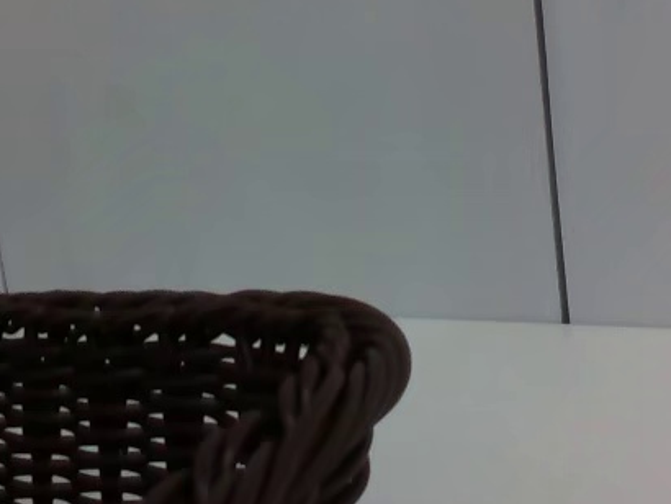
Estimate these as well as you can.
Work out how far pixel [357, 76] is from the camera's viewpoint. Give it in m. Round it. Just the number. 0.58
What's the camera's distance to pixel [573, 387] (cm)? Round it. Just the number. 53
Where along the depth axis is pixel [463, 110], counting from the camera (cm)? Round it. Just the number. 56
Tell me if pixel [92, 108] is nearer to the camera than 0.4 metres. no
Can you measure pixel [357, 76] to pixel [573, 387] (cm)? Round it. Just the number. 21
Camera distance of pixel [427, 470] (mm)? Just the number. 476
